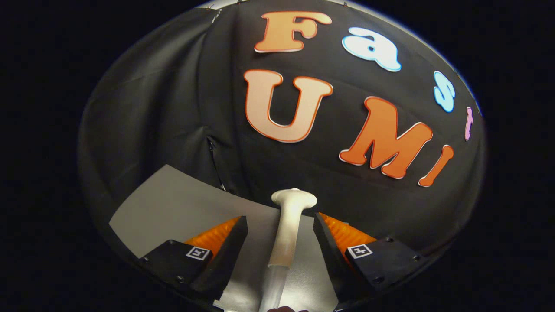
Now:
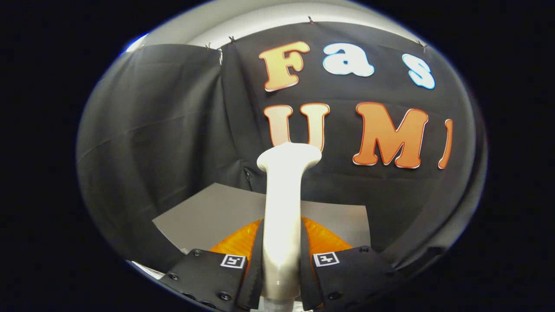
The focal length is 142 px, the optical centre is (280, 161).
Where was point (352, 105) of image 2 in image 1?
[361, 95]
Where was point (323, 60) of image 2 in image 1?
[344, 37]
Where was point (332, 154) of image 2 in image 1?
[317, 143]
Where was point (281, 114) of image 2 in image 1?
[266, 81]
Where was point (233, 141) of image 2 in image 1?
[200, 105]
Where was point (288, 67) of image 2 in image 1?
[295, 32]
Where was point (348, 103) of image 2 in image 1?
[358, 91]
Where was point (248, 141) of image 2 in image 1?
[216, 105]
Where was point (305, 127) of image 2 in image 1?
[293, 103]
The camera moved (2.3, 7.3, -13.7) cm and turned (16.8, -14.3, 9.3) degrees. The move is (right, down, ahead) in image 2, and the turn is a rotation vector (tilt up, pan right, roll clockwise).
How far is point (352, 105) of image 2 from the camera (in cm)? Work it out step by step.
In image 1: (361, 95)
Lens distortion: too large to triangulate
Depth by eye ~ 49.0 cm
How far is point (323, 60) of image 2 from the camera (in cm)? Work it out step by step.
In image 1: (344, 37)
Lens distortion: too large to triangulate
Depth by eye ~ 46.6 cm
